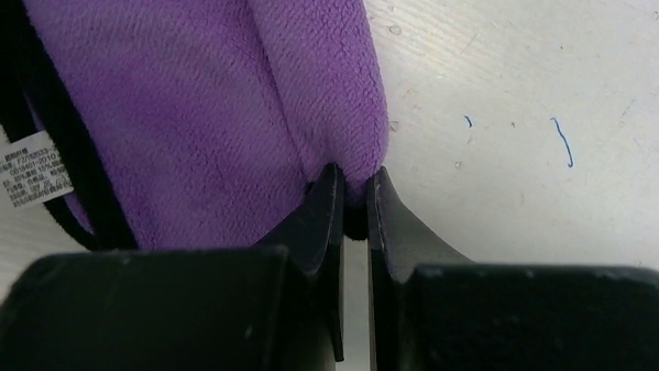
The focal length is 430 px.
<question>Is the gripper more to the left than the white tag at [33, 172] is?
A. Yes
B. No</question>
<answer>B</answer>
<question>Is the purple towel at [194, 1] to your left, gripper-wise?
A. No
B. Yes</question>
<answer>B</answer>
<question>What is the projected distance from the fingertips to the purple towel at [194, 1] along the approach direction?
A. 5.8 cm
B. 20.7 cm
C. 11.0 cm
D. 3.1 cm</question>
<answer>D</answer>
